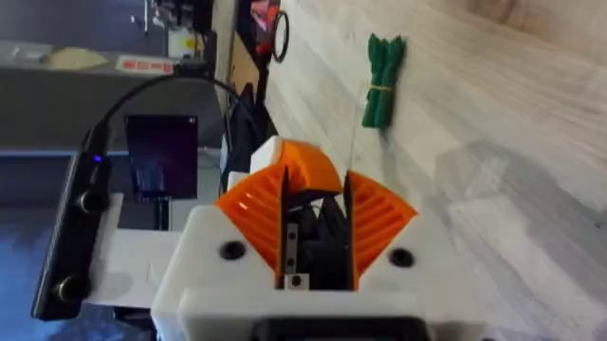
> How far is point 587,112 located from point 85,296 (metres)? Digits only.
0.349
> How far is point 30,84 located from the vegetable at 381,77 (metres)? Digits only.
3.073
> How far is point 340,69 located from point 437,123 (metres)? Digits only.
0.214
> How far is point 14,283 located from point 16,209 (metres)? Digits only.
0.483
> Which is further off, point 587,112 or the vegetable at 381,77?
vegetable at 381,77
